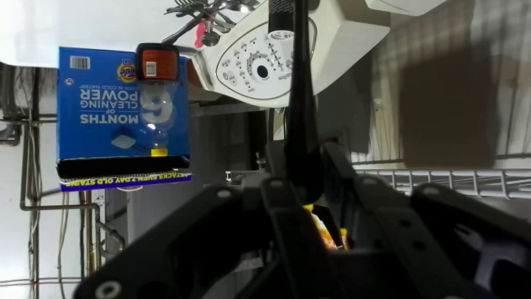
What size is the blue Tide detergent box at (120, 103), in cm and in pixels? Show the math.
Physical size ≈ 31.7 cm
Endpoints: (117, 51), (125, 186)
Apparent size = √((125 - 117)² + (186 - 51)²) = 135 px
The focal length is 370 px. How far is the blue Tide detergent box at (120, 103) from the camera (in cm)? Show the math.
Distance from the camera = focal length · physical size / apparent size = 370 · 31.7 / 135 = 86.9 cm
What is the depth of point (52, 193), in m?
2.15
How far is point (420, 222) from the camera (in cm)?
9.8
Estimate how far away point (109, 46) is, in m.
0.84
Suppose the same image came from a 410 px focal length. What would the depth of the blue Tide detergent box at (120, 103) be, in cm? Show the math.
Distance from the camera = focal length · physical size / apparent size = 410 · 31.7 / 135 = 96.3 cm
